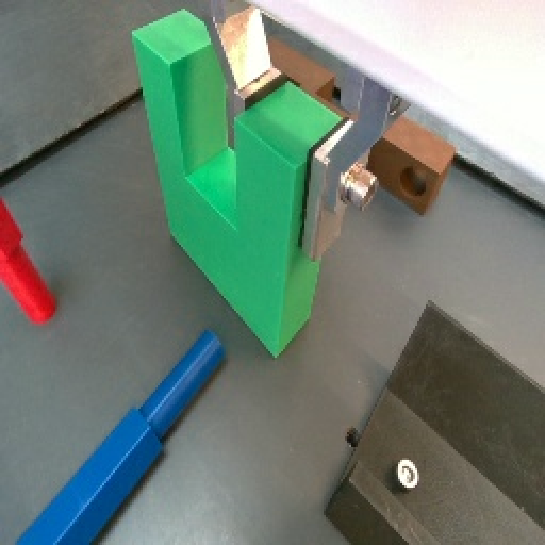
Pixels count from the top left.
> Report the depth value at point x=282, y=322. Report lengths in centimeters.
I'd say 17.9 centimeters.
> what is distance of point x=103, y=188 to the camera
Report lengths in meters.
About 0.247 meters from the camera.
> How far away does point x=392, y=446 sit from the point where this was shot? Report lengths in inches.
Roughly 6.4 inches from the viewpoint.
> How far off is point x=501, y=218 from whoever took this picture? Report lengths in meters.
Looks like 0.249 meters.
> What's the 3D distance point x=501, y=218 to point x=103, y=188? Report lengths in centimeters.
Somewhere around 29.9 centimeters.
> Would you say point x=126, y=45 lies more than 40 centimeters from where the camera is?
No
